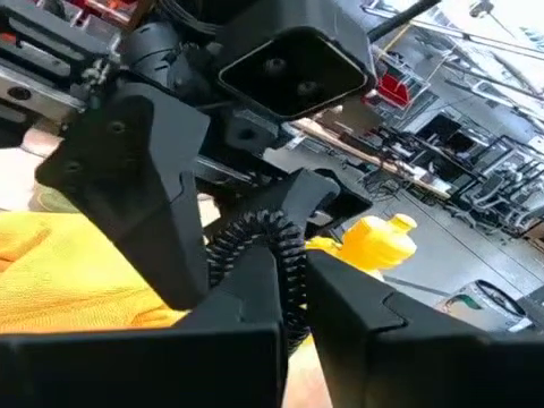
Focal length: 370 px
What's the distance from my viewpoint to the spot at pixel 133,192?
The spot at pixel 133,192 sits about 12 cm away.
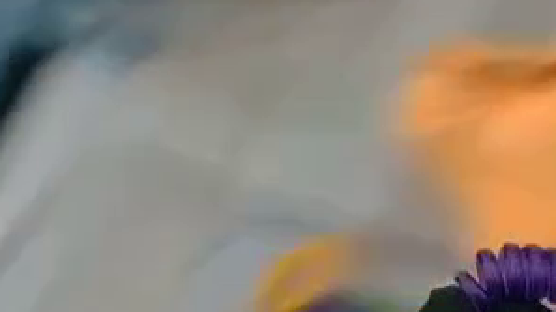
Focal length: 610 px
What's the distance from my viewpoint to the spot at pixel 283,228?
The spot at pixel 283,228 sits about 35 cm away.
